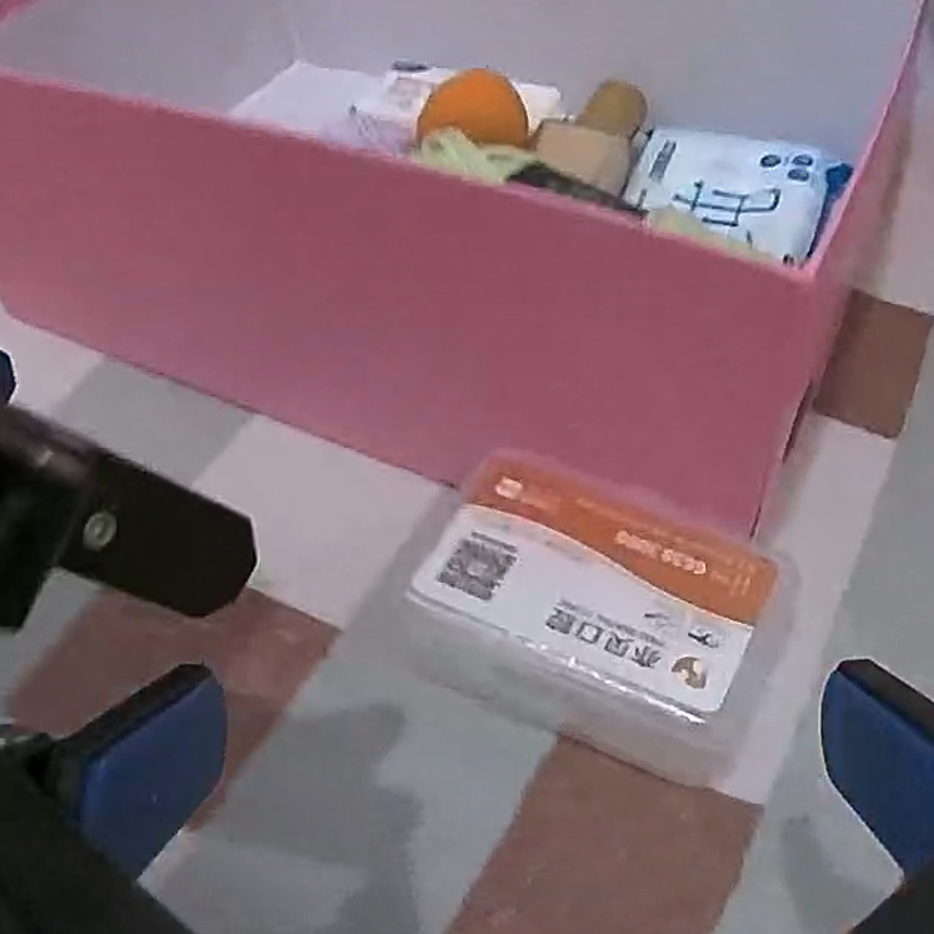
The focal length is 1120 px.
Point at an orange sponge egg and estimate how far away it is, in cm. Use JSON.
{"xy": [479, 103], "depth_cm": 37.5}
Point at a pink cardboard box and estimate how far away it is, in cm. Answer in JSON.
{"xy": [423, 318], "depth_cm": 27.1}
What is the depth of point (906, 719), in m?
0.106
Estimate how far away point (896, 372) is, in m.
0.355
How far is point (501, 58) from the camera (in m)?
0.441
